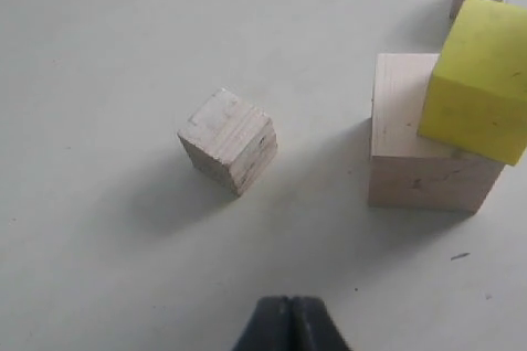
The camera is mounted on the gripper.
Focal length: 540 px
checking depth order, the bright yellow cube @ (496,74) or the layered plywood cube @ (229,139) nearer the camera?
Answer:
The bright yellow cube.
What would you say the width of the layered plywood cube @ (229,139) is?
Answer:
Around 0.065 metres.
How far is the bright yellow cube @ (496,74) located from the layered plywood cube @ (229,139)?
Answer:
Around 0.182 metres.
